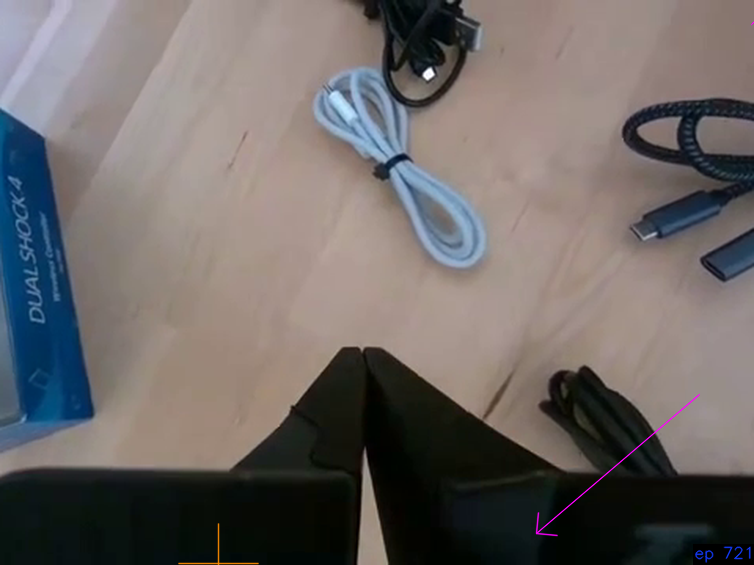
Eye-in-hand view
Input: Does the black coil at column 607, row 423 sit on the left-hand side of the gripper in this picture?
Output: no
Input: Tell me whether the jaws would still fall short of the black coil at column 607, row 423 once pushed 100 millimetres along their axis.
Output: no
